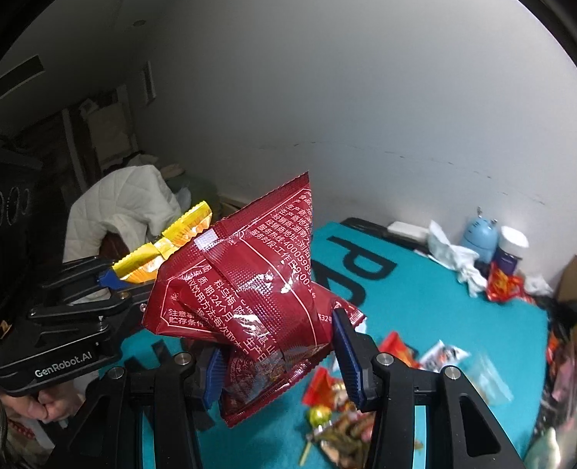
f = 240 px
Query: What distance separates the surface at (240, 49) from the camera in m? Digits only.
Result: 0.678
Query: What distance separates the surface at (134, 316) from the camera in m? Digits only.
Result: 0.099
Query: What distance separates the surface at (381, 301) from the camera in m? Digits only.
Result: 0.365
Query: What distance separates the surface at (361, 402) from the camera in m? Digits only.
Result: 0.057
